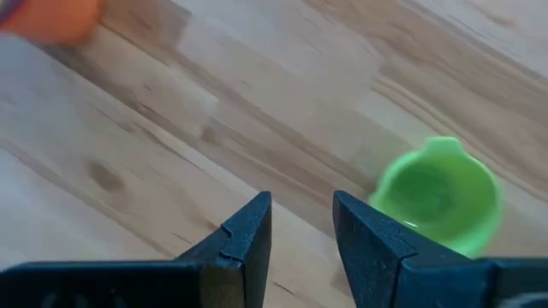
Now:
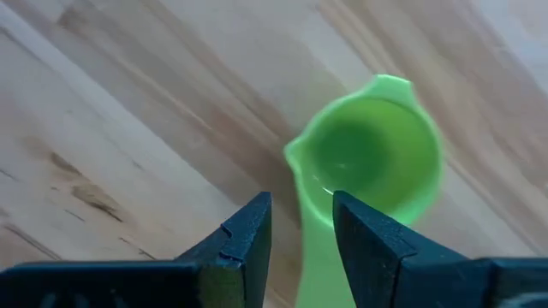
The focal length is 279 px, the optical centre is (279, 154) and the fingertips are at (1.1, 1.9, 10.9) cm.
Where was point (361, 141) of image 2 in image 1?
[430, 183]
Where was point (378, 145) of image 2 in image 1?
[445, 184]
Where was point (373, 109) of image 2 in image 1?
[435, 161]
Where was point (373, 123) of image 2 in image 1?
[437, 169]
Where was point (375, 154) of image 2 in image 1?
[444, 191]
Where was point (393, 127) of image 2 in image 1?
[455, 172]
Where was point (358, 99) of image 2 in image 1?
[420, 155]
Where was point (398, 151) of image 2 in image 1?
[462, 191]
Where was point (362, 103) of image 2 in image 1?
[424, 158]
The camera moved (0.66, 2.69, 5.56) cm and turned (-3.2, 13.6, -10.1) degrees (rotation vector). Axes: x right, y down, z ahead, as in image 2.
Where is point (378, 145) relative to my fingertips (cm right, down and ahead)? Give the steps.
In image 1: (445, 184)
Lens distortion: small
Corrected for the turn = (445, 184) rotated by (3.2, -13.6, 10.1) degrees = (359, 186)
Parallax in y = 186 - 145 = 41 px
Pixels from centre = 186 - 154 = 32 px
Depth = (focal length * move down - pixels from centre * move ahead) / parallax = (279 * 2.69 - 32 * 5.56) / 41 = (750.51 - 177.92) / 41 = 572.59 / 41 = 14.0 cm
Right of the camera = (x - centre x) * depth / focal length = (378 - 279) * 14.0 / 279 = 5.0 cm
Down from the camera = (y - centre y) * depth / focal length = (145 - 154) * 14.0 / 279 = -0.5 cm
Offset = (right, down, depth) - fingertips = (5.0, -0.5, 14.0) - (1.1, 1.9, 10.9) = (3.9, -2.4, 3.1) cm
Is that point where the fingertips would close? no
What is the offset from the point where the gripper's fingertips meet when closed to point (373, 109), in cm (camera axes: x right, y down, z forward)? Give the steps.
In image 1: (435, 161)
Lens distortion: small
Corrected for the turn = (435, 161) rotated by (3.2, -13.6, 10.1) degrees = (355, 165)
Parallax in y = 165 - 109 = 56 px
Pixels from centre = 165 - 154 = 11 px
Depth = (focal length * move down - pixels from centre * move ahead) / parallax = (279 * 2.69 - 11 * 5.56) / 56 = (750.51 - 61.16) / 56 = 689.35 / 56 = 12.3 cm
Right of the camera = (x - centre x) * depth / focal length = (373 - 279) * 12.3 / 279 = 4.1 cm
Down from the camera = (y - centre y) * depth / focal length = (109 - 154) * 12.3 / 279 = -2.0 cm
Offset = (right, down, depth) - fingertips = (4.1, -2.0, 12.3) - (1.1, 1.9, 10.9) = (3.0, -3.9, 1.4) cm
Is that point where the fingertips would close? no
